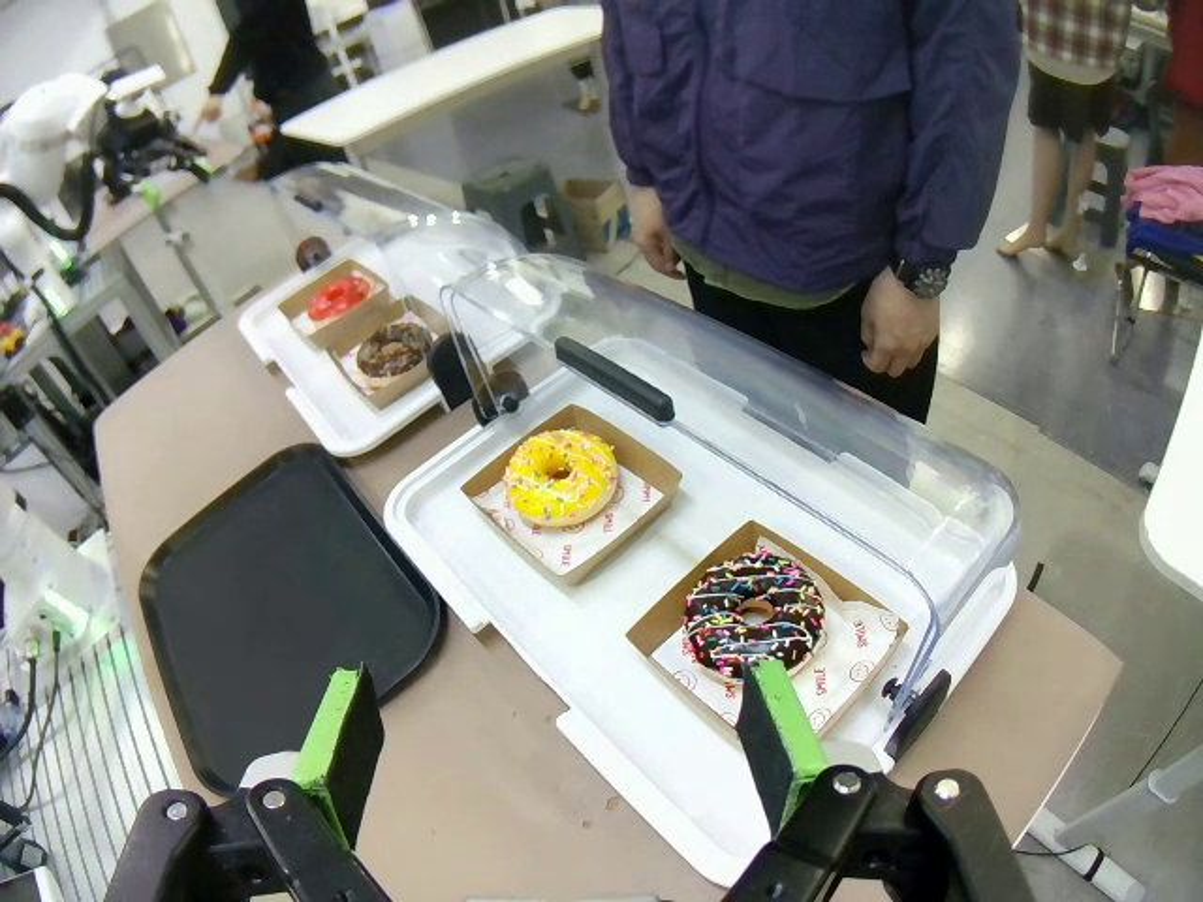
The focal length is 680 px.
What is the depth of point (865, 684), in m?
0.398
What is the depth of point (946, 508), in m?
0.318
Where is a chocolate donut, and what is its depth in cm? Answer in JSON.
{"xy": [765, 583], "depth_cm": 43.7}
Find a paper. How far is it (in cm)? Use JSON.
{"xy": [561, 549], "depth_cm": 53.1}
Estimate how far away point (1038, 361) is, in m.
1.696
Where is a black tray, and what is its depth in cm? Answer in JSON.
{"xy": [282, 587], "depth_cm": 57.6}
